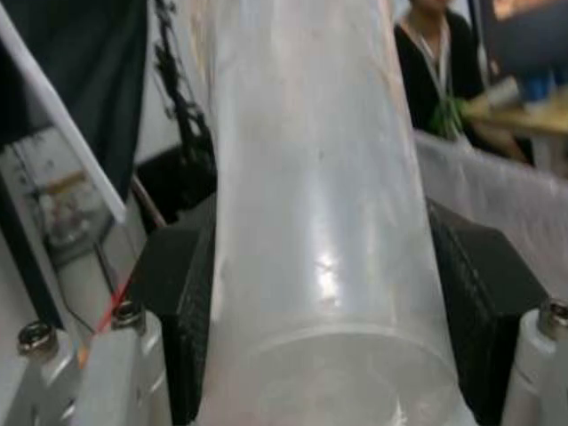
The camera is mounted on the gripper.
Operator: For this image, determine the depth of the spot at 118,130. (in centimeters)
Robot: Around 113.7 cm.
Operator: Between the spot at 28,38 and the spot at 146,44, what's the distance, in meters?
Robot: roughly 0.298 m
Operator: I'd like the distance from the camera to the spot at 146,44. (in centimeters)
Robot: I'd estimate 119.0 cm.
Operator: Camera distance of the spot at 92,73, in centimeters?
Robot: 108.5 cm from the camera.
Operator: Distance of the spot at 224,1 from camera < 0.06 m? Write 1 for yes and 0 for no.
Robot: 0
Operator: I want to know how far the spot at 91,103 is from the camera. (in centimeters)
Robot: 108.4 cm, roughly.
